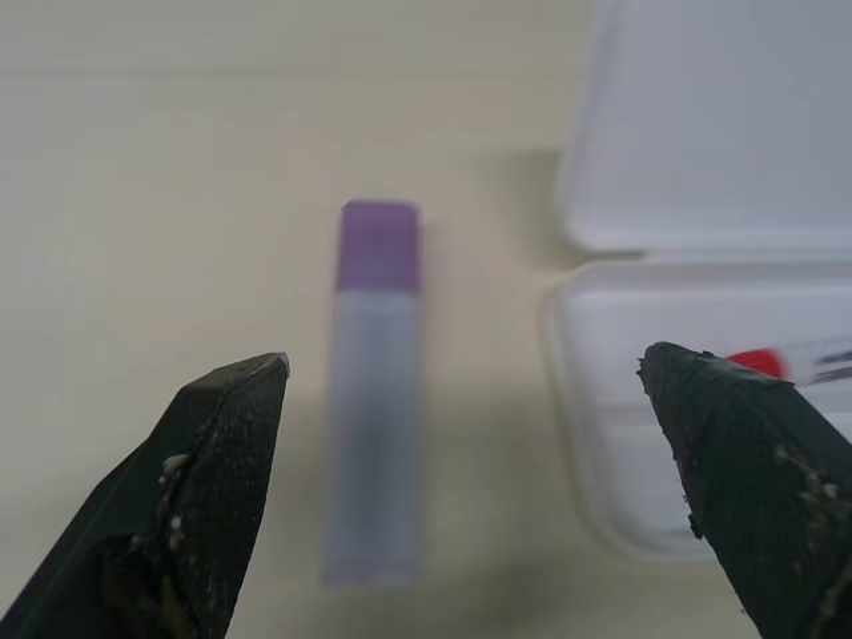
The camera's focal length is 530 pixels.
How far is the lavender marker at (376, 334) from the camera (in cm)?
16.8
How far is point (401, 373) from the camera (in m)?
0.165
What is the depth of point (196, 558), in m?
0.063
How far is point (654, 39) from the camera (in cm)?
14.4
